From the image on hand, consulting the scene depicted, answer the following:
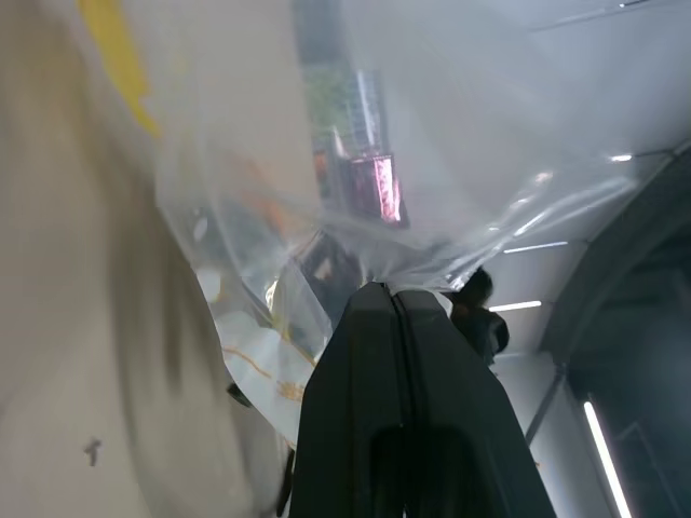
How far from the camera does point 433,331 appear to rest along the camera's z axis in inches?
2.84

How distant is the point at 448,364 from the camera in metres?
0.065

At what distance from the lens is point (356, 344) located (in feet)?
0.228

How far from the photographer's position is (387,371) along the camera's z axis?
0.064 metres

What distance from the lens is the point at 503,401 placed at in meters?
0.064

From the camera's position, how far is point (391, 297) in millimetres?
84

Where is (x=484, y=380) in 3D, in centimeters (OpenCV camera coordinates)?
(2.2, 1.9, 6.6)

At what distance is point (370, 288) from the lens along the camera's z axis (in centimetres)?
8.7

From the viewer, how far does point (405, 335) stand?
0.072 metres

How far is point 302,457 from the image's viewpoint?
0.190 ft
